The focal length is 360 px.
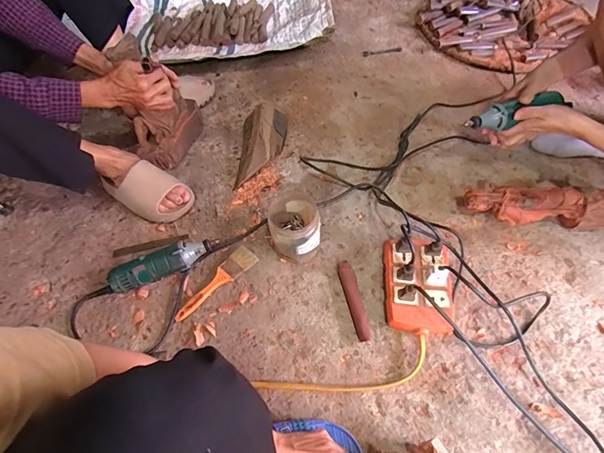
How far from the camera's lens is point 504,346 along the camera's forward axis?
23.90 inches

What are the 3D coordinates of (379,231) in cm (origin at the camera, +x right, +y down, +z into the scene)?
(15.9, 1.1, 74.2)

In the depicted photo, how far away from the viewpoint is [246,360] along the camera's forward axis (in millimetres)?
609

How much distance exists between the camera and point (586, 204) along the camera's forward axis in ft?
2.208

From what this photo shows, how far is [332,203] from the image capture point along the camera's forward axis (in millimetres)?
786

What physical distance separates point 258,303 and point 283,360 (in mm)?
112

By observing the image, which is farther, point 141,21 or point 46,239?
point 141,21

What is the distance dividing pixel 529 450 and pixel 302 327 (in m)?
0.374

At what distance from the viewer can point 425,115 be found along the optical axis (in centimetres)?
93.1

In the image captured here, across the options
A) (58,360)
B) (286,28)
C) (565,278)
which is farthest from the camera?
(286,28)

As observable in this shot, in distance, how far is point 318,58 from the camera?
42.49 inches

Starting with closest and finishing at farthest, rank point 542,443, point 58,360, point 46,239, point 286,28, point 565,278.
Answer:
point 58,360 < point 542,443 < point 565,278 < point 46,239 < point 286,28

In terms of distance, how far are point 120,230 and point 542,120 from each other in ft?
2.831

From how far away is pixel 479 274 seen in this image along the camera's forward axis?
685 millimetres

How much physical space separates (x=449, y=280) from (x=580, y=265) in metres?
0.272

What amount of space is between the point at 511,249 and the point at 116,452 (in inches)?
29.39

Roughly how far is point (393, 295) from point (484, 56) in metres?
0.829

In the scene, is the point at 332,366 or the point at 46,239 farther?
the point at 46,239

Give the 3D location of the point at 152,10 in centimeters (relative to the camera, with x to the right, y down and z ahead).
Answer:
(-50.9, -73.2, 121.3)

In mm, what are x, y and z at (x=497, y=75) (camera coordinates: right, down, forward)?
(547, -423, 1022)

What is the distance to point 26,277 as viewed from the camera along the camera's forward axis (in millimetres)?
705

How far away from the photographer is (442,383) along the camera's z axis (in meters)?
0.579

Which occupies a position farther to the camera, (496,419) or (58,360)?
(496,419)
